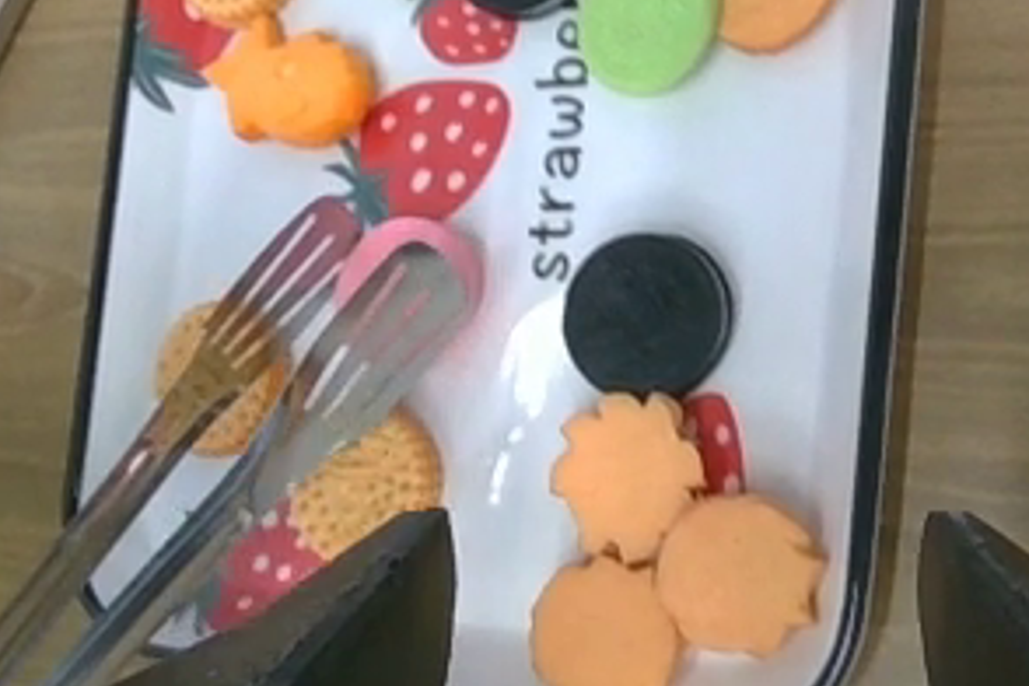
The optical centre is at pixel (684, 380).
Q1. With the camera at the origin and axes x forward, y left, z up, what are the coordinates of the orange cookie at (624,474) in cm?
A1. (35.8, 1.5, -2.5)

